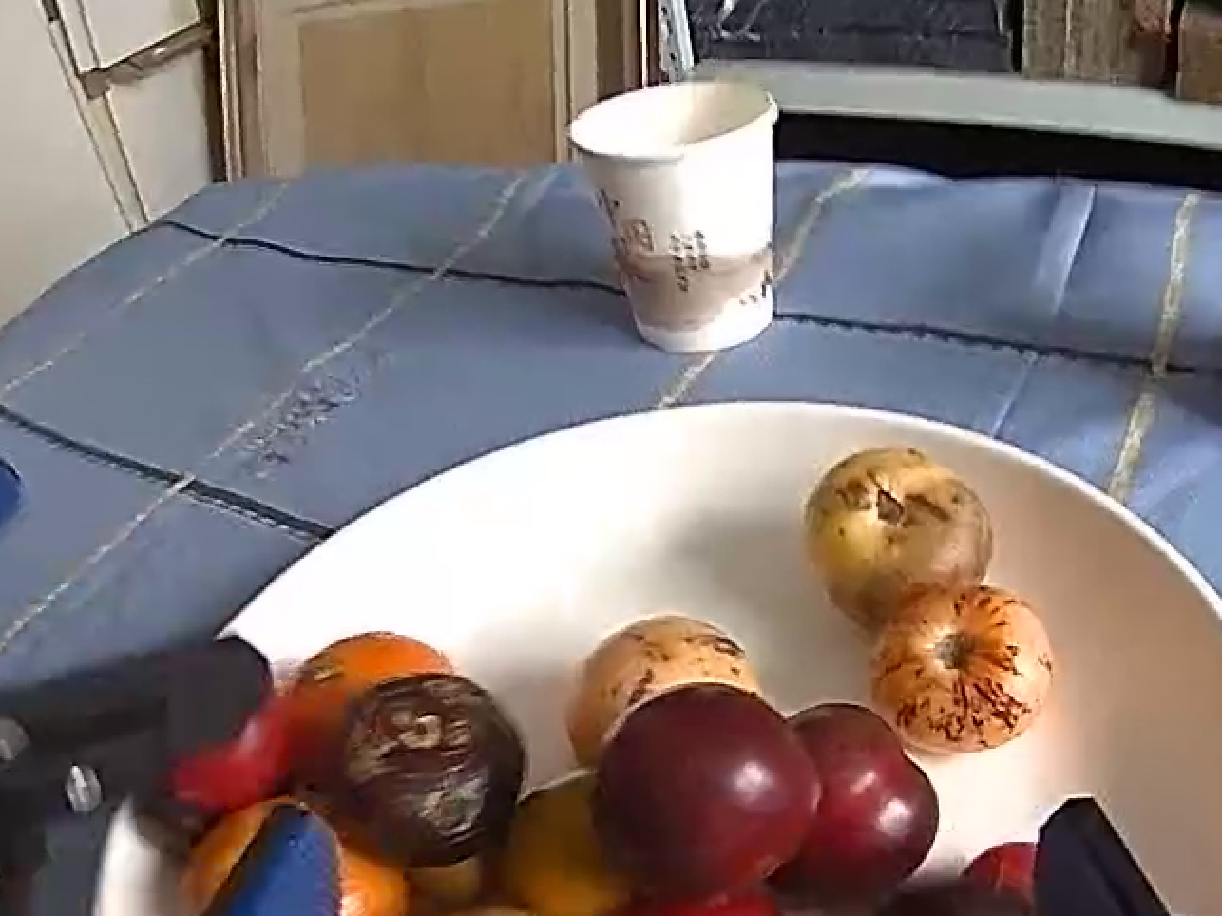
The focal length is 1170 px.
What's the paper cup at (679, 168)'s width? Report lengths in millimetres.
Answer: Roughly 58 millimeters
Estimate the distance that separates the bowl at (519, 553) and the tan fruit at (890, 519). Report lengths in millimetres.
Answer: Roughly 106 millimeters
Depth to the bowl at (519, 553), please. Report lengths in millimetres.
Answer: Roughly 322 millimeters
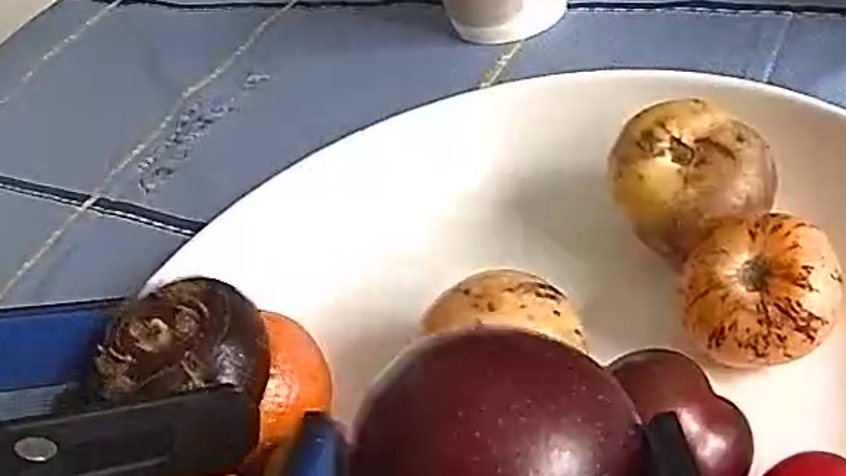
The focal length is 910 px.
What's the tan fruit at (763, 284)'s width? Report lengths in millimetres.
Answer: Roughly 39 millimeters
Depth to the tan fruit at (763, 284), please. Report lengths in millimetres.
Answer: Roughly 204 millimeters
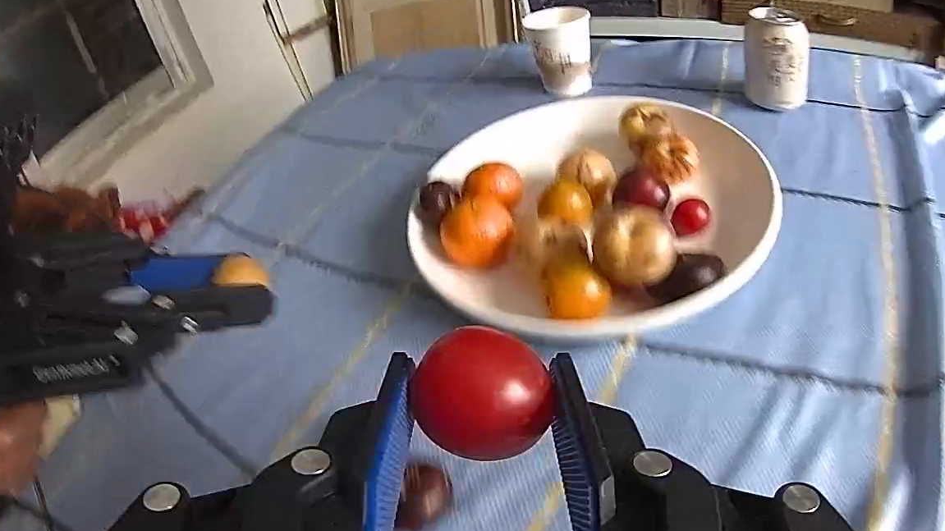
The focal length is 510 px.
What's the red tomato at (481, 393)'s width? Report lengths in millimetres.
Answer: Roughly 32 millimeters
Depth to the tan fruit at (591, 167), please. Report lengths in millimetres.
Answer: Roughly 346 millimeters
